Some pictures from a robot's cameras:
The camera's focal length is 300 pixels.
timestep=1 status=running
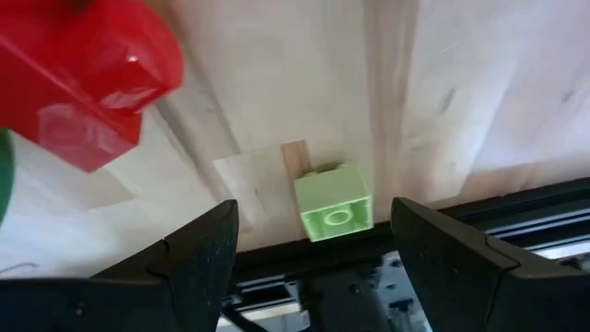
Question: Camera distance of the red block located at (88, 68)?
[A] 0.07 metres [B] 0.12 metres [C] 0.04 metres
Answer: [A]

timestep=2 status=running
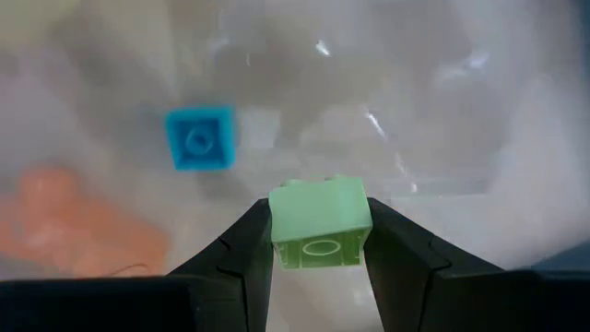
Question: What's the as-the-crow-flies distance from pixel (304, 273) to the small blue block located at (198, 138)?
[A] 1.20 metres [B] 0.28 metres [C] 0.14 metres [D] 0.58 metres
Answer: [C]

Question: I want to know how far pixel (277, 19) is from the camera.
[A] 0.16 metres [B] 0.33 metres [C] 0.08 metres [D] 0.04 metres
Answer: [A]

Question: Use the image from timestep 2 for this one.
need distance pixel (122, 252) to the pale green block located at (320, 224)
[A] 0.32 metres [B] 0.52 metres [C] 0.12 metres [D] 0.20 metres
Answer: [D]

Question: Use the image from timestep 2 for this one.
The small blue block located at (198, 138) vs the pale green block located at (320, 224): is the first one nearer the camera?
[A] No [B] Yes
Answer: [A]

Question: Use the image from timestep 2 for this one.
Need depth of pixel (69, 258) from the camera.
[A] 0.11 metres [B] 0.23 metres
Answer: [B]

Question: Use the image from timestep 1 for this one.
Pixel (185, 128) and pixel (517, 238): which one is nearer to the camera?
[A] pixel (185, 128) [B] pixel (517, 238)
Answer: [A]

